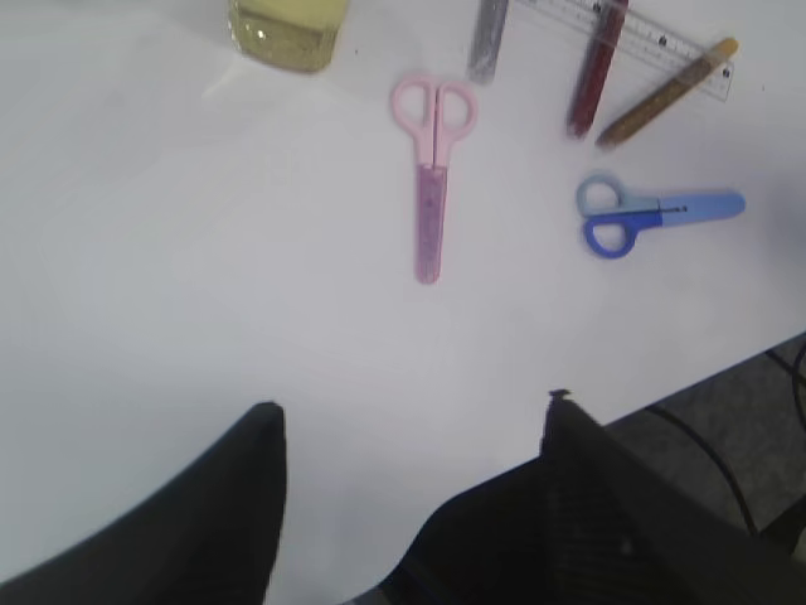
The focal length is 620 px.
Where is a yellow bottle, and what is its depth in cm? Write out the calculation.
Location: (290, 34)
Edge pixels: (233, 35), (335, 35)
Size in pixels = 335 − 233 = 102 px
Actual size ≈ 5.7 cm
Distance from the camera = focal length × actual size ÷ size in pixels = 620 × 5.7 ÷ 102 = 34.6 cm
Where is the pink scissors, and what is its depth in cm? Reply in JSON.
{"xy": [435, 138], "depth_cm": 36.9}
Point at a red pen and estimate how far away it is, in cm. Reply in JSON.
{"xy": [602, 40], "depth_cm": 40.6}
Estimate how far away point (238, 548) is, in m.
0.091
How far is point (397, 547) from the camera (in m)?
0.331
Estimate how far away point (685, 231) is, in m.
0.408
